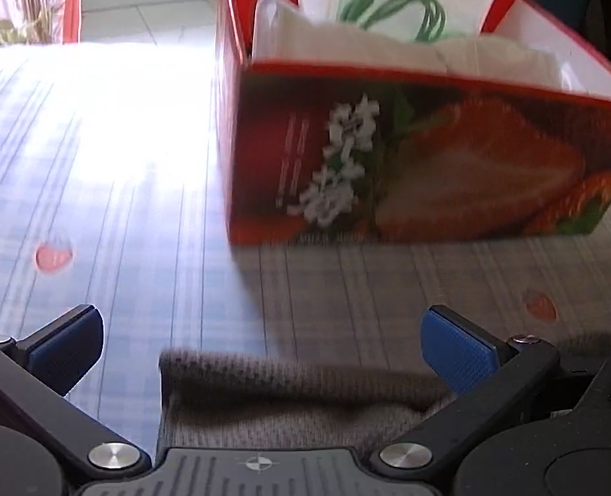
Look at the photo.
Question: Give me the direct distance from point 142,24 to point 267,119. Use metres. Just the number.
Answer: 1.746

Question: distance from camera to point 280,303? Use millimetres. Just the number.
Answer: 293

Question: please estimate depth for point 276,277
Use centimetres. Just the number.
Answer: 30.6

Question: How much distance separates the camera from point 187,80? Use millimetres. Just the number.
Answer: 447

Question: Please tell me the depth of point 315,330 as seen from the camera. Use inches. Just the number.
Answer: 11.2

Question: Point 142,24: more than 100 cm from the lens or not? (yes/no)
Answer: yes

